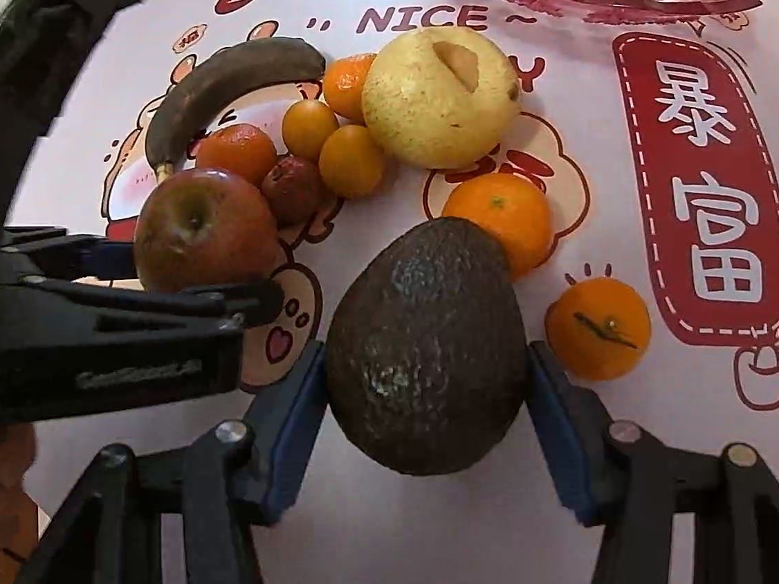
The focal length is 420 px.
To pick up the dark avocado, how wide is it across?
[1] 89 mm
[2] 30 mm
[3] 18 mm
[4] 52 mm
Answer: [4]
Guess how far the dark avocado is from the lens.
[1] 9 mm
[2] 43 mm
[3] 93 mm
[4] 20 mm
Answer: [3]
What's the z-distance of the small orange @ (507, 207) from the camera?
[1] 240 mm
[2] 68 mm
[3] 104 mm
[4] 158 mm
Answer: [4]
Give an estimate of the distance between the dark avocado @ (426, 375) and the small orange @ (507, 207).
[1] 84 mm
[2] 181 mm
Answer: [1]
